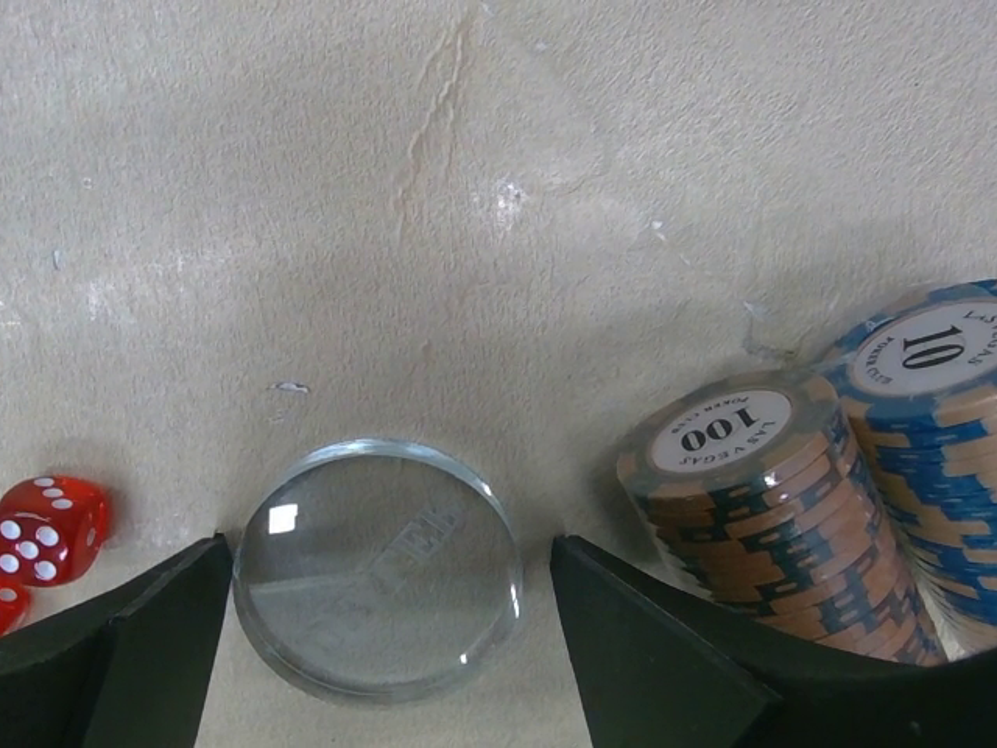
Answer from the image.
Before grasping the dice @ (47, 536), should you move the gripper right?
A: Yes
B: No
B
